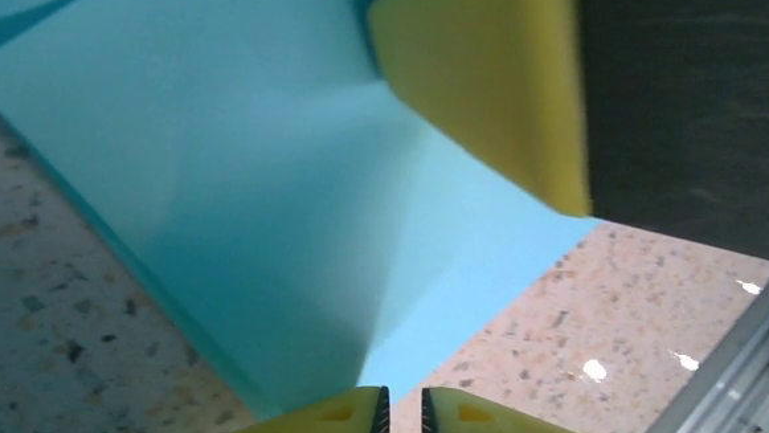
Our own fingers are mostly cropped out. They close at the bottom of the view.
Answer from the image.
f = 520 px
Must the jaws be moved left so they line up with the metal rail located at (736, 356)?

Nope.

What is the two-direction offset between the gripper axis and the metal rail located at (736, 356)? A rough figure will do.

Go 0.16 m to the right and 0.09 m down.

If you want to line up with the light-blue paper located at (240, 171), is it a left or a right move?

Left for the light-blue paper located at (240, 171).

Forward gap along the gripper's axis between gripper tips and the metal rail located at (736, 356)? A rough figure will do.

That'd be 0.12 m.

